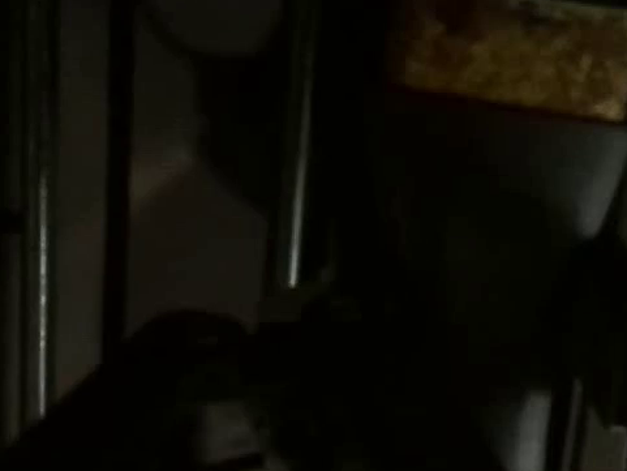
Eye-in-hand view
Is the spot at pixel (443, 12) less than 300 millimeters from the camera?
Yes.
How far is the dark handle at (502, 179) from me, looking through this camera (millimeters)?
~154 millimeters.
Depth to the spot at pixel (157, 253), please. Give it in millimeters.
~230 millimeters.
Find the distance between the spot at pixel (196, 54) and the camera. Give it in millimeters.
~215 millimeters.
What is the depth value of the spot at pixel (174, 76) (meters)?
~0.217 meters.
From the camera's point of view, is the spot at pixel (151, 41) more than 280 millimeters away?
No.
